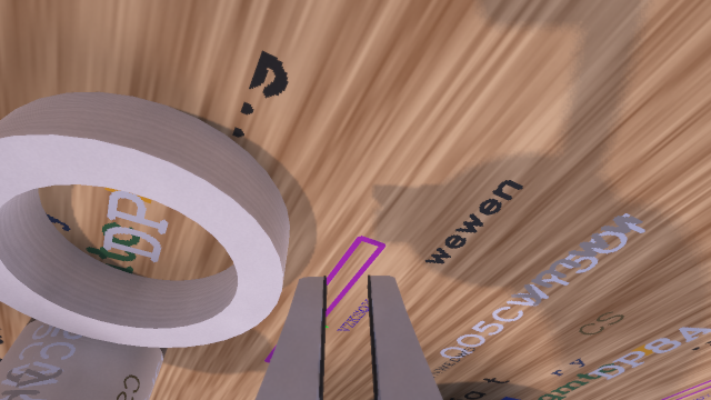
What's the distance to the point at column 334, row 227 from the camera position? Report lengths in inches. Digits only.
6.0
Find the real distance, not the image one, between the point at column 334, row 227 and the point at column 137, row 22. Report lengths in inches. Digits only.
3.6
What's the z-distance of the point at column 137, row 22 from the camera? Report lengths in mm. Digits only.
99
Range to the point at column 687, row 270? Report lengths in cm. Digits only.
17.8
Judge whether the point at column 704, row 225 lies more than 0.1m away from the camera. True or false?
True
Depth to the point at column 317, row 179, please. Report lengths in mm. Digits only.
135
